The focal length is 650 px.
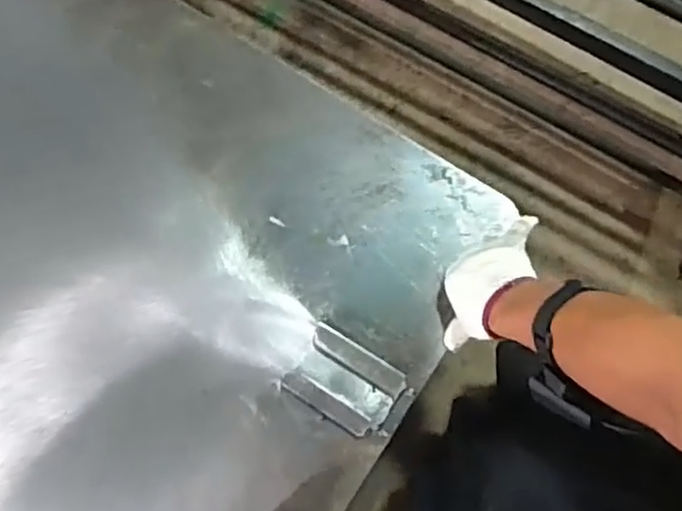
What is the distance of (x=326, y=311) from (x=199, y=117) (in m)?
0.277

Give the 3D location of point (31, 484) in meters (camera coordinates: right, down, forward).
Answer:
(-0.377, 0.281, 0.807)

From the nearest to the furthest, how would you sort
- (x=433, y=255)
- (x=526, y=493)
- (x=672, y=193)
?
(x=526, y=493)
(x=433, y=255)
(x=672, y=193)

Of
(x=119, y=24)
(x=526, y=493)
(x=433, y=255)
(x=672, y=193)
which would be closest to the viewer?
(x=526, y=493)

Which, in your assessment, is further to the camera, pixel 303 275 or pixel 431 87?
pixel 431 87

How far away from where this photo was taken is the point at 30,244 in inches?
44.35

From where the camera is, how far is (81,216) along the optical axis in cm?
114.2

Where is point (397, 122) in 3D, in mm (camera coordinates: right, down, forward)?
(134, -305, 1511)

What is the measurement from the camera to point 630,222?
1.413 metres

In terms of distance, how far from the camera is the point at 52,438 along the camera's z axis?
799mm

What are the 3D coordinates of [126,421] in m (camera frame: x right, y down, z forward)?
(-0.256, 0.201, 0.793)

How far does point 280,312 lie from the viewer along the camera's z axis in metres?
0.774

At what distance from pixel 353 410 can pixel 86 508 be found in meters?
0.357

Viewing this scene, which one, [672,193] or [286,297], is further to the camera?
[672,193]

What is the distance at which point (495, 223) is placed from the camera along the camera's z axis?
0.749m

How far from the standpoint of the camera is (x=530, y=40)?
1477 mm

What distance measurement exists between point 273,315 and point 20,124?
23.67 inches

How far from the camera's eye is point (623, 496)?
1.564 ft

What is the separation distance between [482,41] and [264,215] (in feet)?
3.044

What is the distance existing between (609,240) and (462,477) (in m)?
0.846

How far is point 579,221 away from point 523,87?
0.327m

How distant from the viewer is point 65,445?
79.9 cm
